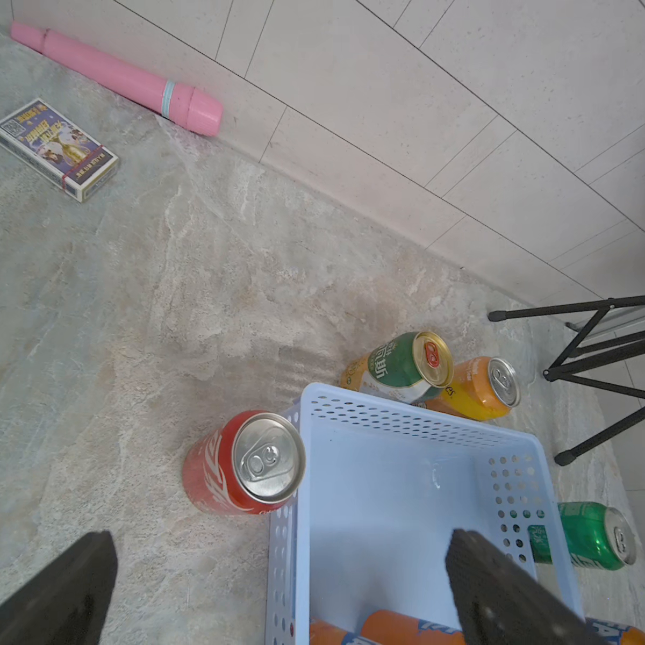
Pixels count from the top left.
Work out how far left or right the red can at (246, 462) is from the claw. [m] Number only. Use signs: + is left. 0.023
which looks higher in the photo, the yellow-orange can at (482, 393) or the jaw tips the yellow-orange can at (482, 393)
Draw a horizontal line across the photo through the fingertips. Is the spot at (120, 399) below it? no
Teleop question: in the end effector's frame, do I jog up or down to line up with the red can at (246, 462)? down
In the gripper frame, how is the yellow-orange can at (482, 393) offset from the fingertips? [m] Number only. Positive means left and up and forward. [-0.208, -0.129, 0.247]
